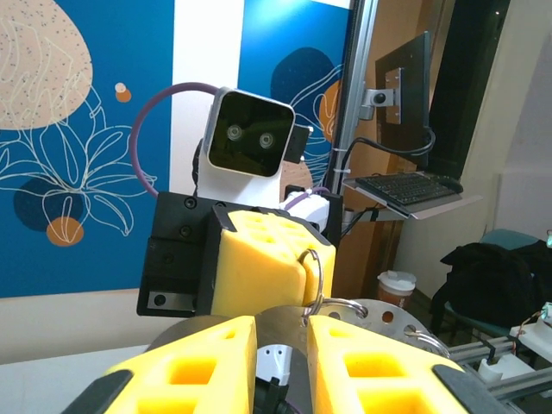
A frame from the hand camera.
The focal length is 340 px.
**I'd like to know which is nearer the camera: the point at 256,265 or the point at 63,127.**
point at 256,265

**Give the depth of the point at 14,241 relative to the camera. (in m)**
0.617

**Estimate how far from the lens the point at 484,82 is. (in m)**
2.164

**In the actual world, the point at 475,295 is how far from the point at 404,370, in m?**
1.866

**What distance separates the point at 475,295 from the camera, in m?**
1.626

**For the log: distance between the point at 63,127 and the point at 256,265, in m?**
0.615

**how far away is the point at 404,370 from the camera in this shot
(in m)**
0.064

